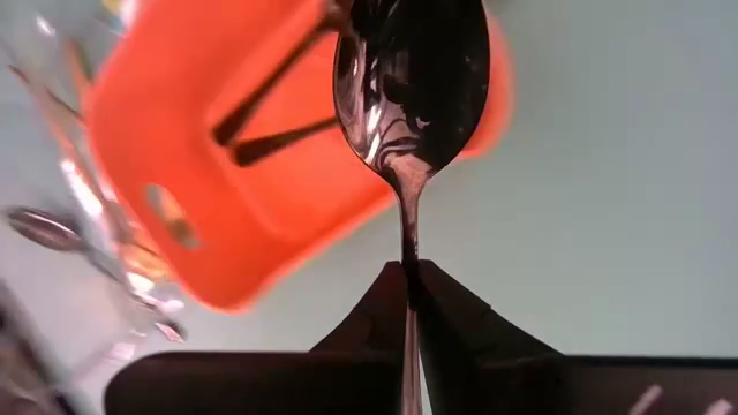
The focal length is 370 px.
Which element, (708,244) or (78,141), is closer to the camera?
(708,244)

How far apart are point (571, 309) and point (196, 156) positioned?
26.2 centimetres

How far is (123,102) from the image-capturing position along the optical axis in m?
0.209

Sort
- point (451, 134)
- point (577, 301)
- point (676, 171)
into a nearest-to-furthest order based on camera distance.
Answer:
point (451, 134) < point (676, 171) < point (577, 301)

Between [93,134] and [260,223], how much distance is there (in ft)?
0.358

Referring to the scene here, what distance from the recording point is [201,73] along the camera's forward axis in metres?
0.227

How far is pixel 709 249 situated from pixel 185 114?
1.047 feet

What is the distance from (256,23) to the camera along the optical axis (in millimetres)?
216

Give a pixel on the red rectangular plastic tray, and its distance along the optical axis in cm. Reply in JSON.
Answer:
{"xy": [174, 151], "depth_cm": 24.1}

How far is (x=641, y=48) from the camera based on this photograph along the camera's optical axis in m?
0.179

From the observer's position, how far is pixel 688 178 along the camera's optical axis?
0.186m

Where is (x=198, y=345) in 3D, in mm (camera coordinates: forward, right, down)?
(346, -162, 125)

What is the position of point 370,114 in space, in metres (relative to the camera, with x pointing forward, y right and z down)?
(0.093, 0.000, -0.024)

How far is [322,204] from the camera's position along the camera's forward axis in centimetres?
25.7

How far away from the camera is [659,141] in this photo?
187 mm

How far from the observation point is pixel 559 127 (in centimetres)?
20.0

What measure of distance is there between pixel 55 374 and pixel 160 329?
0.705 ft

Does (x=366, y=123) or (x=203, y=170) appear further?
(x=203, y=170)

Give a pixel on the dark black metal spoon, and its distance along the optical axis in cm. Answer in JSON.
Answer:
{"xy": [412, 85], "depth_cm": 9.0}
